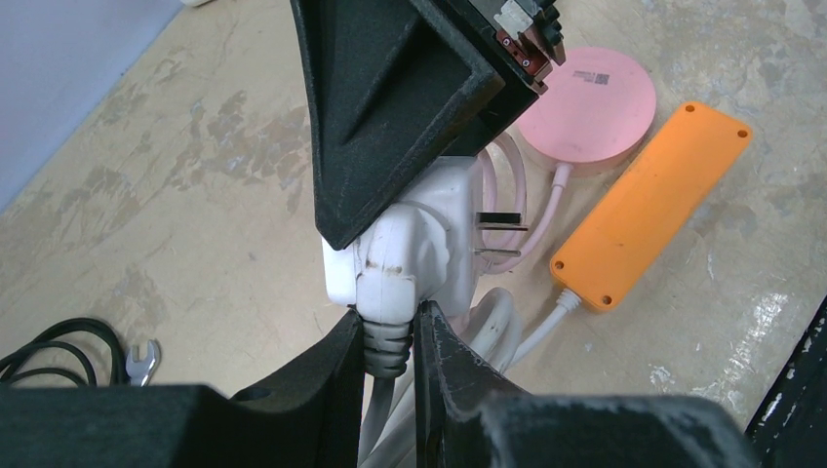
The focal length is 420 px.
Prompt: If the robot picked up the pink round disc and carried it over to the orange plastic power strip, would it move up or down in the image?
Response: down

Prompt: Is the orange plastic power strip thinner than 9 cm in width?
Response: Yes.

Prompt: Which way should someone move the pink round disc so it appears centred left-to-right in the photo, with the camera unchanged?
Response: left

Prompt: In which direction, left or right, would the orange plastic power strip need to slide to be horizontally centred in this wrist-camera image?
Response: left

